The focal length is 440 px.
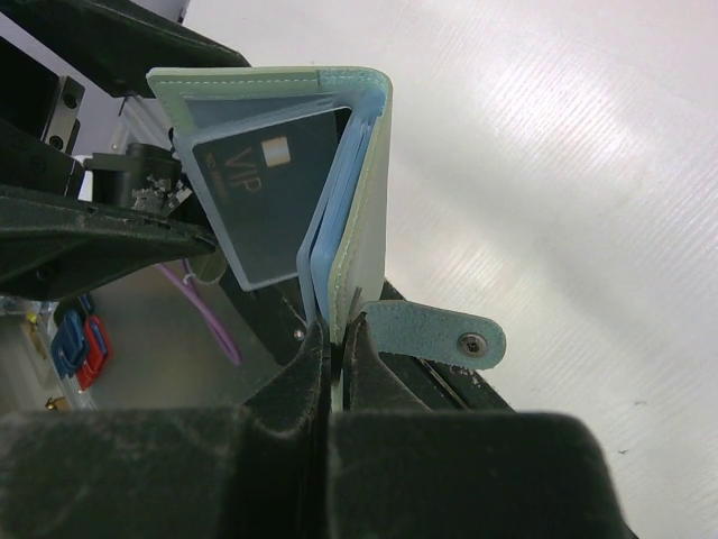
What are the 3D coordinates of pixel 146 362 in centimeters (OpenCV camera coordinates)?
(-31.3, 13.1, 63.5)

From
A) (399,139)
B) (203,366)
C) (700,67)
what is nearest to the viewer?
(700,67)

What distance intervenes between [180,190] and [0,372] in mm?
875

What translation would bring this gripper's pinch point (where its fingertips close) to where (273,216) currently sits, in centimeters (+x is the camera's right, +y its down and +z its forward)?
(-2.6, -4.0, 1.0)

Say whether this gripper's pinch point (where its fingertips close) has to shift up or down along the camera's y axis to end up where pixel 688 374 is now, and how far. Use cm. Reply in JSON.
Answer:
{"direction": "down", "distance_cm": 4.5}

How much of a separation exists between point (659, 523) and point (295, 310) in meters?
0.340

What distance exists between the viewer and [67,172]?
0.180 meters

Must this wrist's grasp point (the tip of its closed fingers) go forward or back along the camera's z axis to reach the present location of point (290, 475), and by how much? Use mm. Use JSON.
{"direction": "back", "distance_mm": 99}

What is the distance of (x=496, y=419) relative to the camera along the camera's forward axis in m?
0.033

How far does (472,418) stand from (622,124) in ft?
1.061

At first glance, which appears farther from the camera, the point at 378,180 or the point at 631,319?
the point at 631,319

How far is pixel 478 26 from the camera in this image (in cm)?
34.4

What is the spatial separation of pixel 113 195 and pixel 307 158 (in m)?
0.325

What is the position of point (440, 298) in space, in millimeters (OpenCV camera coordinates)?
(66, 22, 369)

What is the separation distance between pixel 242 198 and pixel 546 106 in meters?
0.258

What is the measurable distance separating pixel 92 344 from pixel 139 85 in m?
0.657

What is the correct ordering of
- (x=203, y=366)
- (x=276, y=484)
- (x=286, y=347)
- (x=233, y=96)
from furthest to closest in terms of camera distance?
(x=203, y=366) → (x=286, y=347) → (x=233, y=96) → (x=276, y=484)

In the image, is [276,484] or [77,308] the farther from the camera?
[77,308]

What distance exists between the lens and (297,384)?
90 millimetres

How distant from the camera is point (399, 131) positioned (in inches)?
15.23

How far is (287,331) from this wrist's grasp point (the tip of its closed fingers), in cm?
33.0

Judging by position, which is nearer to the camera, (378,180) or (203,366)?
(378,180)

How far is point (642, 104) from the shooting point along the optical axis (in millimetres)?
283

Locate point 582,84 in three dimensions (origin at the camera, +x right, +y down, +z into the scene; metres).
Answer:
(0.153, -0.130, 0.303)

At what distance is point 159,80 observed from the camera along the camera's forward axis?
5.33 inches

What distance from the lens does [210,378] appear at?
1.803ft

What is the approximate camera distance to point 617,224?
29.3 cm
